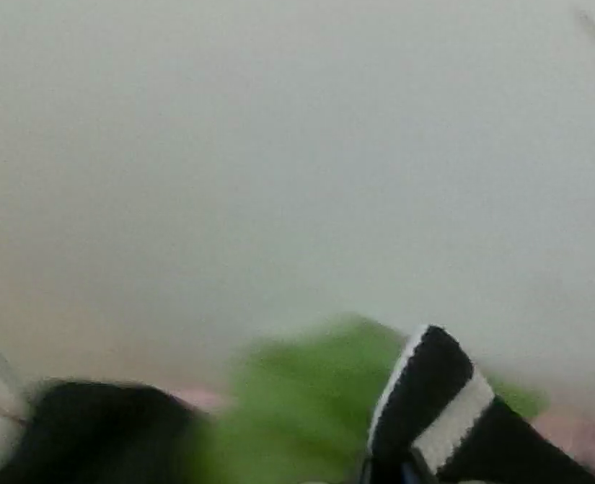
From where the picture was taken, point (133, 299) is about 0.38 m away.
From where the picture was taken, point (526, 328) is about 0.26 m away.
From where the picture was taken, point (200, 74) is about 0.27 m away.
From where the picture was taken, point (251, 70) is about 0.25 m away.
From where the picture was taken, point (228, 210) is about 0.30 m away.
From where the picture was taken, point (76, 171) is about 0.33 m away.
